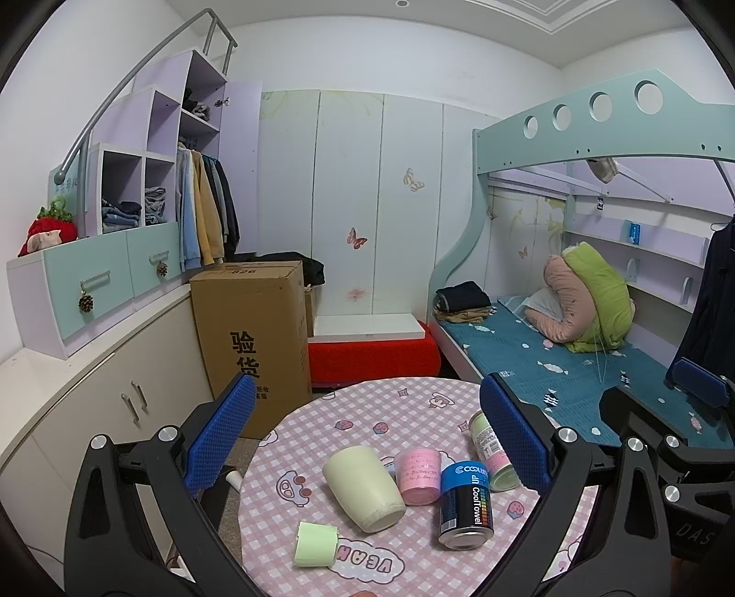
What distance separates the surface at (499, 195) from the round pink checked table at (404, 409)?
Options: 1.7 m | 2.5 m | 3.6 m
1.7 m

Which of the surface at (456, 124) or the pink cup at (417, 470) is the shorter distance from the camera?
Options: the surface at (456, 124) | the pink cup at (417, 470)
the pink cup at (417, 470)

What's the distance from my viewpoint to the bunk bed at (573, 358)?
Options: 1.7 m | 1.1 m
1.1 m

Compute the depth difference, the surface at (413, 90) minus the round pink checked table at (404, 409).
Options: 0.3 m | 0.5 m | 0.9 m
0.9 m

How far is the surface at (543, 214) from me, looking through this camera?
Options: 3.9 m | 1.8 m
1.8 m

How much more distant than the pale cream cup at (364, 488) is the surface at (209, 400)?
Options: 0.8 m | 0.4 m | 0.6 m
0.8 m

